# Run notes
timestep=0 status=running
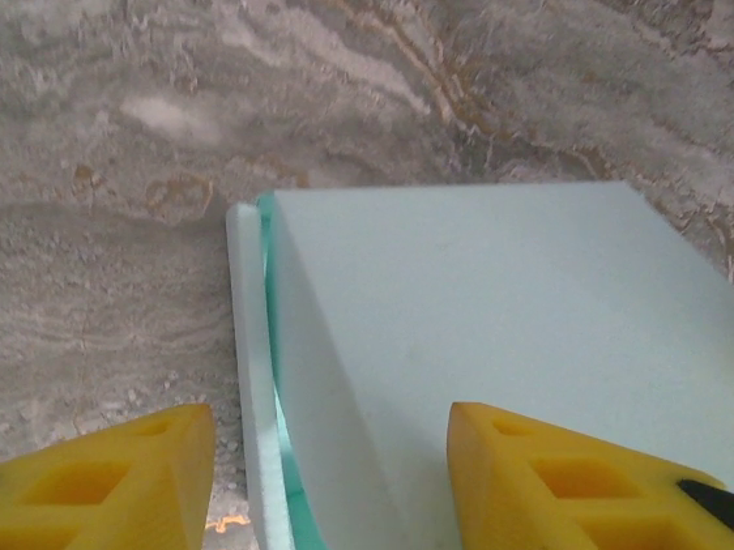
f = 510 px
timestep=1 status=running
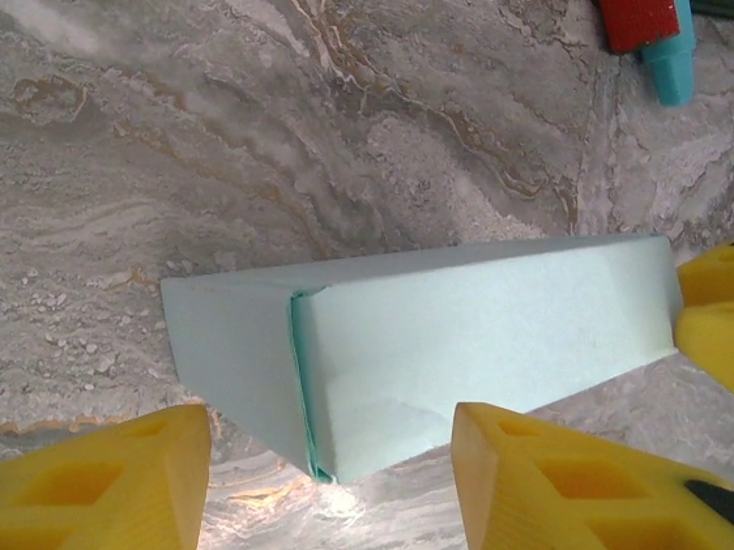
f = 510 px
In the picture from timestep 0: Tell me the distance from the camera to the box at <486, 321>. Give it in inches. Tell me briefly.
About 5.1 in from the camera.
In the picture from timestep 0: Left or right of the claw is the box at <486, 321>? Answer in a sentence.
I'm going with right.
